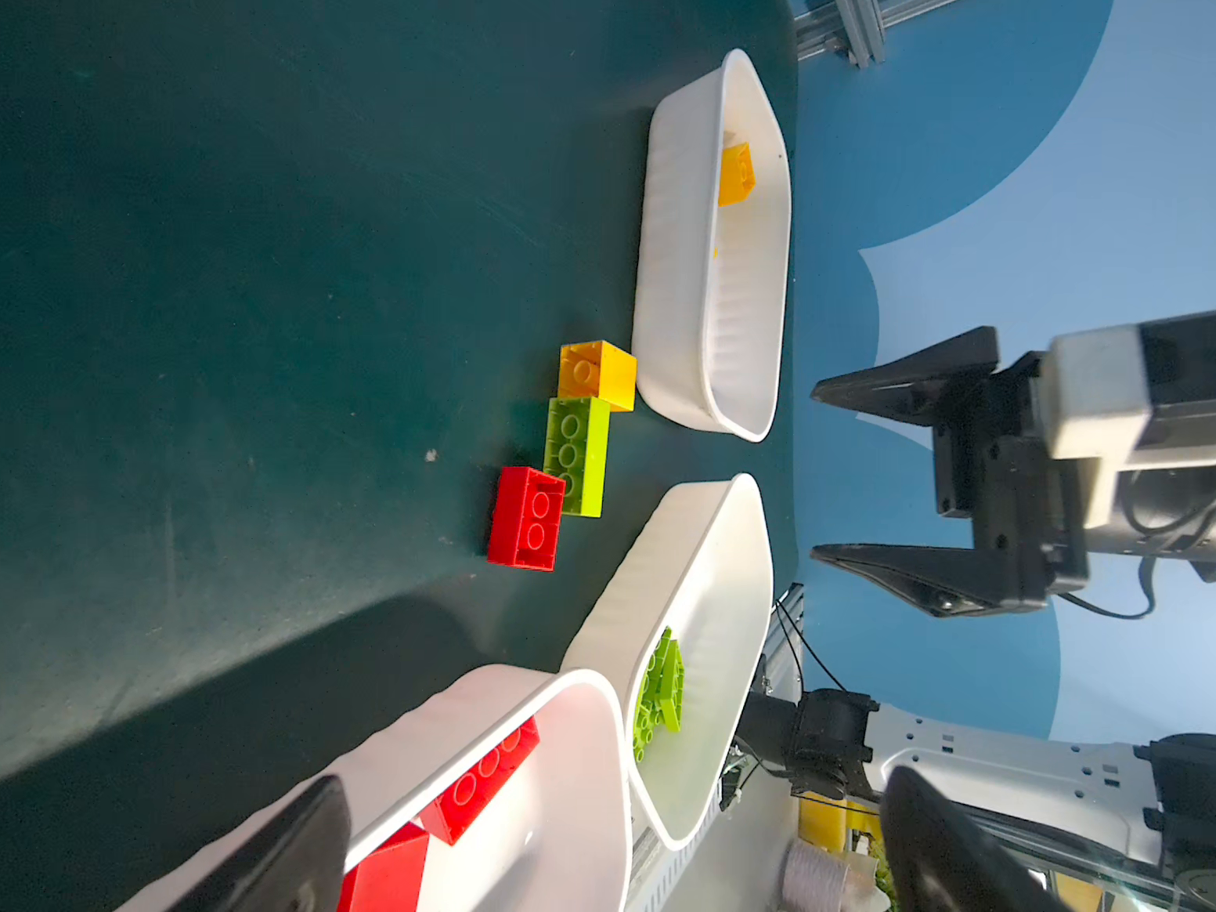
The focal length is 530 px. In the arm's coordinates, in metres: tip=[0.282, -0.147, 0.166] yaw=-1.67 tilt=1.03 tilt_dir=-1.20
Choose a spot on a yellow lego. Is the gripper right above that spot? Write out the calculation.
Yellow lego: at (597, 368)
Spot straight below the gripper: (230, 629)
Offset right in the picture ≈ 0.173 m
Offset up in the picture ≈ 0.099 m
Picture right, in the arm's axes = (cos(yaw), sin(yaw)) = (cos(-1.67), sin(-1.67)) = (-0.099, -0.995)
Picture up, in the arm's axes = (-sin(yaw), cos(yaw)) = (0.995, -0.099)
Move = offset right · picture right + offset up · picture up = 0.173 · (-0.099, -0.995) + 0.099 · (0.995, -0.099) = (0.081, -0.182) m
Target = tip + move = (0.282, -0.147) + (0.081, -0.182) = (0.363, -0.329) m
Distance to move = √(0.081² + (-0.182)²) = 0.199 m
Lined up (within 0.02 m)? 0.199 ≥ 0.02, so no
